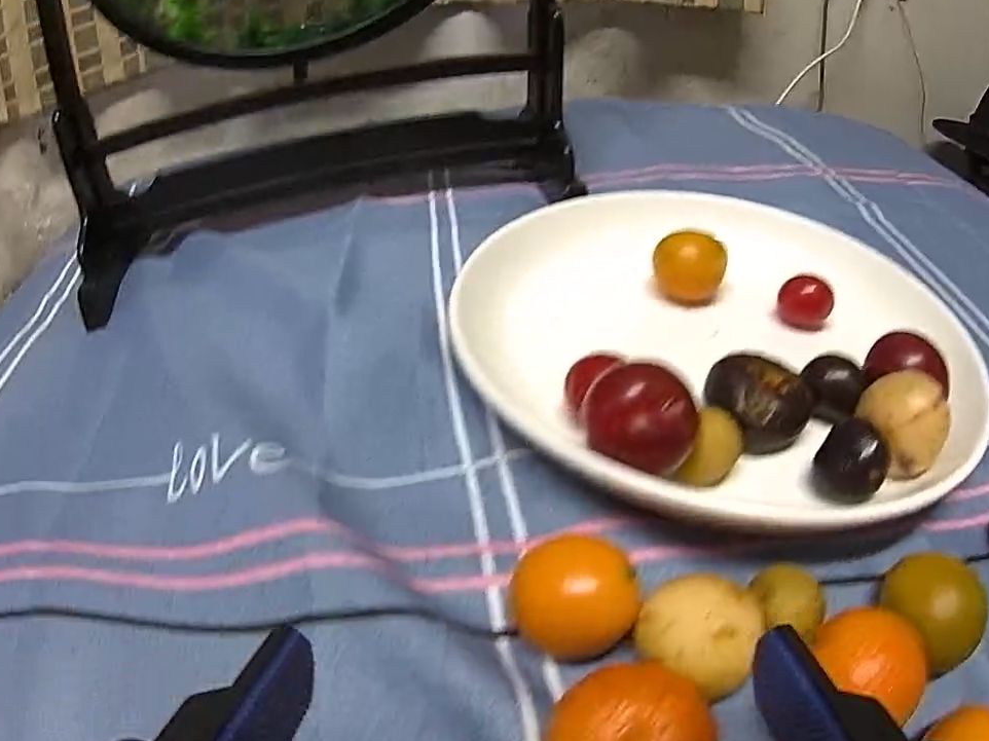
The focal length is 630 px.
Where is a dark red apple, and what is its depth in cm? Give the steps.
Location: (635, 412)
Opposite edges: (586, 396), (695, 432)
Size in pixels = √((695 − 586)² + (432 − 396)²) = 115 px
True size ≈ 3.7 cm
Distance from the camera = focal length × true size / size in pixels = 630 × 3.7 / 115 = 20.3 cm
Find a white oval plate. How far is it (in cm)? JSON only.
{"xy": [556, 287], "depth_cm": 31.6}
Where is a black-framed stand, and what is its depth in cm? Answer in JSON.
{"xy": [121, 221], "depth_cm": 37.1}
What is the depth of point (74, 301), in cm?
35.5
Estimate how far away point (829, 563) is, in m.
0.21
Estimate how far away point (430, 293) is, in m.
0.33
